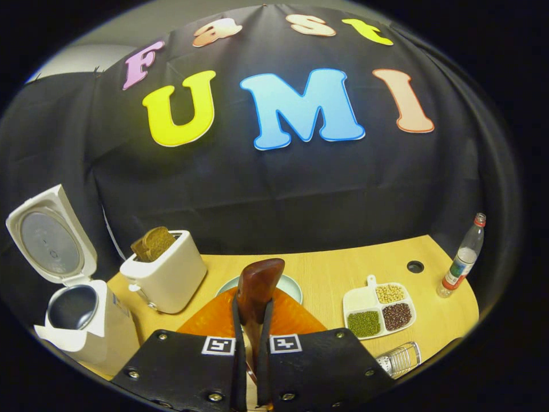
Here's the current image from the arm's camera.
the spot at pixel (x=343, y=104) camera distance: 17.7 inches.
distance from camera to the spot at pixel (x=296, y=189): 21.7 inches.
d(the spot at pixel (x=343, y=104), the spot at pixel (x=225, y=114)): 14.6 inches.
the spot at pixel (x=199, y=103) observed depth: 19.0 inches.
farther item, the spot at pixel (x=355, y=206) vs the spot at pixel (x=230, y=241): The spot at pixel (x=230, y=241).
depth at the spot at pixel (x=225, y=114): 19.5 inches.
the spot at pixel (x=171, y=119) depth estimate: 19.8 inches.
